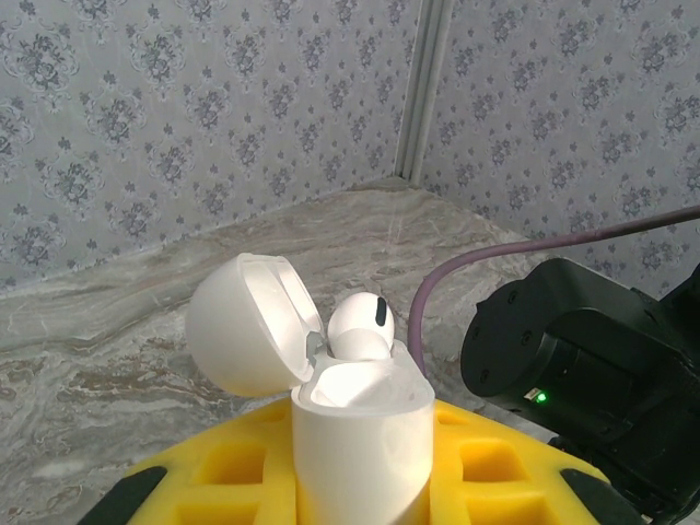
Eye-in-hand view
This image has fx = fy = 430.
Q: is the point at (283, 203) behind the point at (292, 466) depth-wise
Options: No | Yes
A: Yes
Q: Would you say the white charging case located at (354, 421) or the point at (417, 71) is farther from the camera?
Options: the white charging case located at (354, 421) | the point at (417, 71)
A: the point at (417, 71)
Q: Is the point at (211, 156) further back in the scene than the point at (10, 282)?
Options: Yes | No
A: Yes
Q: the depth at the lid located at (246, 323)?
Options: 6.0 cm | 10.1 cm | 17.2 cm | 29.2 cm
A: 6.0 cm
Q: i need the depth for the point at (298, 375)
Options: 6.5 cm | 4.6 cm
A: 6.5 cm
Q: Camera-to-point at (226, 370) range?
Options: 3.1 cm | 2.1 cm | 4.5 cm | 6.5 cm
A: 6.5 cm
